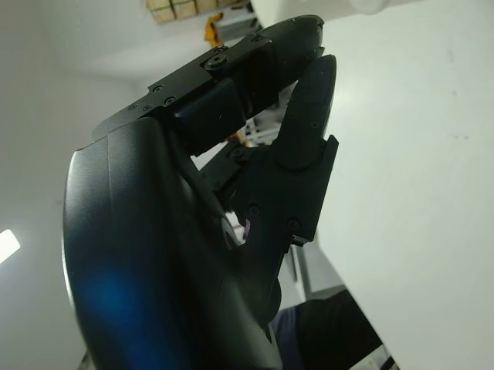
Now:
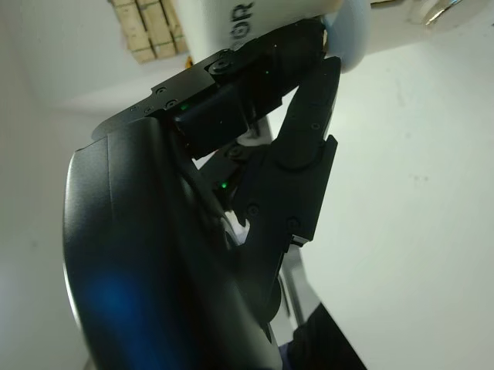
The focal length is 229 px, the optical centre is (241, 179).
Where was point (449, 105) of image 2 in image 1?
out of view
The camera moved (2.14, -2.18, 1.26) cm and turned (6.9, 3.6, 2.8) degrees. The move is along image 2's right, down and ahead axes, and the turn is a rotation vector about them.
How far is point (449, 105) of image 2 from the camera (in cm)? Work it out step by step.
Match in image 1: out of view, so can't triangulate
Depth by eye: about 15.5 cm
